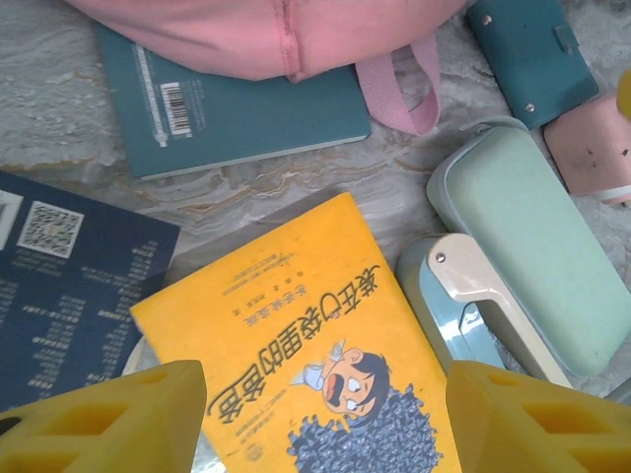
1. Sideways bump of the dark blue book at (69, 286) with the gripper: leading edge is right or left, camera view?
left
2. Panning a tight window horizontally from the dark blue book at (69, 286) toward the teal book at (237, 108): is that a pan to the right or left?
right
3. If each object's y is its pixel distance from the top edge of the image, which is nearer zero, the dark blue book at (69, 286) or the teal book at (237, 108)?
the teal book
